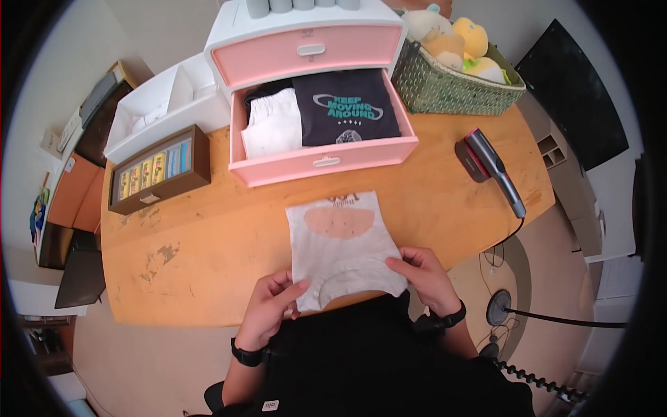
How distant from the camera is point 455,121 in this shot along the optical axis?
46.2 cm

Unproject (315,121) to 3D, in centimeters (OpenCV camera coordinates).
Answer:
(-1.7, -14.3, 34.1)

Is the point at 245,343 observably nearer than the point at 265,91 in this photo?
Yes

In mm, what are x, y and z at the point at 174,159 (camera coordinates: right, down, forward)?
(-330, -103, 375)

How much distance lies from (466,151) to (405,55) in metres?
0.264

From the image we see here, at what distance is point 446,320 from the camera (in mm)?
268

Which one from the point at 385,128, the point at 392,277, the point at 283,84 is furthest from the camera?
the point at 283,84

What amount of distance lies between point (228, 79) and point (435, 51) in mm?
430

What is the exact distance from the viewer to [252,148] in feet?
1.167

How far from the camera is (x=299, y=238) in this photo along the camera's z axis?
361 millimetres

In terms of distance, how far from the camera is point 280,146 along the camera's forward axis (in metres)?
0.363

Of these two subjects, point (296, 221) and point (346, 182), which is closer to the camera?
point (296, 221)

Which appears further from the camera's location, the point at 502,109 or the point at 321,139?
the point at 502,109

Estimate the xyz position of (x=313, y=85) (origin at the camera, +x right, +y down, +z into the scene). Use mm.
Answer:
(-23, -229, 357)

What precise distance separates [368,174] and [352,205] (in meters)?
0.078

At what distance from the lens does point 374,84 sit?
37.5cm

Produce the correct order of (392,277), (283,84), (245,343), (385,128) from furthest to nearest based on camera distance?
1. (283,84)
2. (385,128)
3. (392,277)
4. (245,343)

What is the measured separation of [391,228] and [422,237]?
71mm

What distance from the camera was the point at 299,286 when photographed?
28.5 centimetres

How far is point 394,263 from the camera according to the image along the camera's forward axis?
308mm

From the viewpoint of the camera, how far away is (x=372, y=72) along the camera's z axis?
14.92 inches

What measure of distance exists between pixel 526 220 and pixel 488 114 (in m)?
0.347

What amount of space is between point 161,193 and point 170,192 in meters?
0.022
